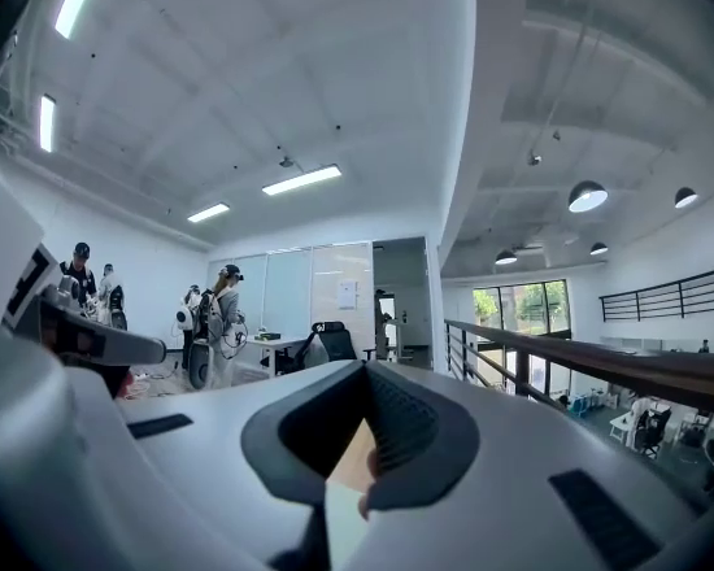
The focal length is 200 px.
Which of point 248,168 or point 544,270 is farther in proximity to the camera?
point 544,270

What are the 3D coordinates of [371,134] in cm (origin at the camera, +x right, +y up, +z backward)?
(19.8, 214.4, -229.3)

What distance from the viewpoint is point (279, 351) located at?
112.89 inches

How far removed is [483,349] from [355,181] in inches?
222.64

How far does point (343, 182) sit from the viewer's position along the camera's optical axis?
325.6cm

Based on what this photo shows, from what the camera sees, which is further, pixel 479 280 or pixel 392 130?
pixel 479 280

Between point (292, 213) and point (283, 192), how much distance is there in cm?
46.2

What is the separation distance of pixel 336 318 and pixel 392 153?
2773 mm

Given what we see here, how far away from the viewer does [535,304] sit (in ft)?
15.456

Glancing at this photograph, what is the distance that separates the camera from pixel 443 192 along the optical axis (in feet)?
7.149

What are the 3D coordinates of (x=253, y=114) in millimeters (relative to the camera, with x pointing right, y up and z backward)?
(-1467, 2307, -1931)

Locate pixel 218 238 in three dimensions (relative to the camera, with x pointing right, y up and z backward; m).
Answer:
(-3.580, 1.146, -4.366)

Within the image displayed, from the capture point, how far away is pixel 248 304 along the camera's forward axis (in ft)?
12.073

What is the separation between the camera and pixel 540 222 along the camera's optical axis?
3686 millimetres

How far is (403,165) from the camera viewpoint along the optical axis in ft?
9.289

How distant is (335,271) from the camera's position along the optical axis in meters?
3.241

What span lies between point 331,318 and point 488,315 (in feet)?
15.524

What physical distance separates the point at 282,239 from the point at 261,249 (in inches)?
21.80

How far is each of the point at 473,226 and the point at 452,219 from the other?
3042 millimetres

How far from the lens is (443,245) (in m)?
2.708

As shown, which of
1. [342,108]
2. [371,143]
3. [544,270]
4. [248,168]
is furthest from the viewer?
[544,270]

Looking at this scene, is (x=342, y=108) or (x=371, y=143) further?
(x=371, y=143)

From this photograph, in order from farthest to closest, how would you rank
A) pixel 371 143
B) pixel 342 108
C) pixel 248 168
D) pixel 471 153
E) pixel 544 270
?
pixel 544 270 > pixel 248 168 > pixel 371 143 > pixel 342 108 > pixel 471 153
